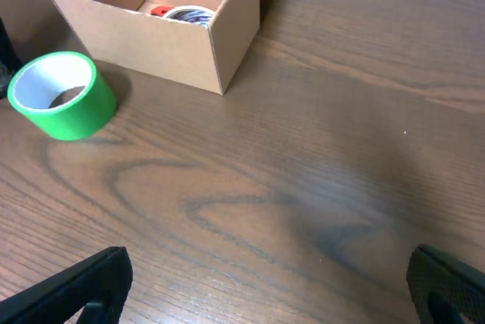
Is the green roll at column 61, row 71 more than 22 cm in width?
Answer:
No.
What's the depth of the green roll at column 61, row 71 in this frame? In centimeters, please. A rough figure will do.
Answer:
~34 cm.
